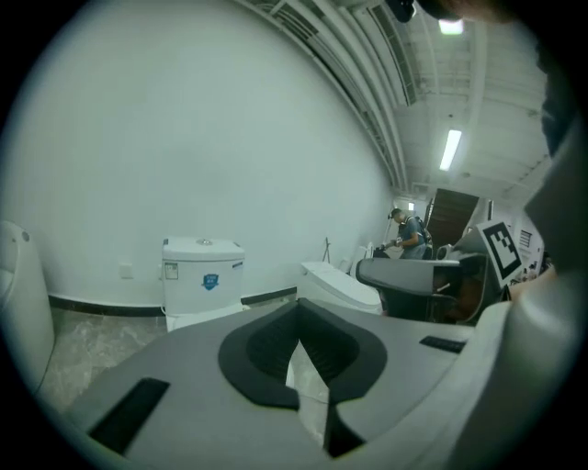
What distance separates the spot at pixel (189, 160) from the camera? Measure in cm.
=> Approximately 61.2 centimeters
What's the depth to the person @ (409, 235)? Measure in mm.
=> Approximately 1982 millimeters
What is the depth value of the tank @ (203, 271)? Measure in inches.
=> Approximately 18.1 inches
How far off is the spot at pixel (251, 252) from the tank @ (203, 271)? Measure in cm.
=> Approximately 61.4 centimeters
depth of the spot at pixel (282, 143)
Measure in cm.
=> Approximately 97.3 centimeters
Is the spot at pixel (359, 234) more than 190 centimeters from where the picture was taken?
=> Yes
